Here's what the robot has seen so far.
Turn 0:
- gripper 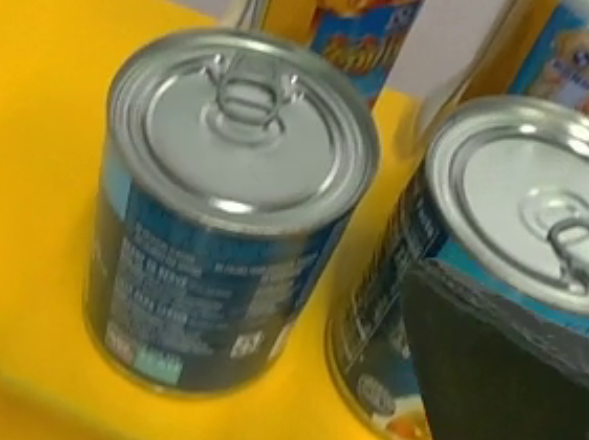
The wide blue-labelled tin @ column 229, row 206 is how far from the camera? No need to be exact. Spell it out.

Nine inches.

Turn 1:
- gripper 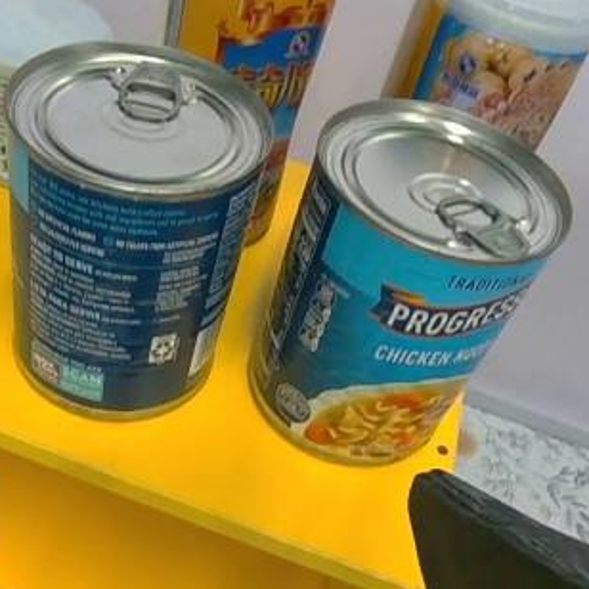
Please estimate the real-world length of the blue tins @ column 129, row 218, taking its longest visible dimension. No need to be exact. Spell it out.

Five inches.

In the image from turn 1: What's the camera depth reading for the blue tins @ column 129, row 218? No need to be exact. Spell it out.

Nine inches.

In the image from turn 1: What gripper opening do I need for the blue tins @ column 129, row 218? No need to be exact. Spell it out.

Three inches.

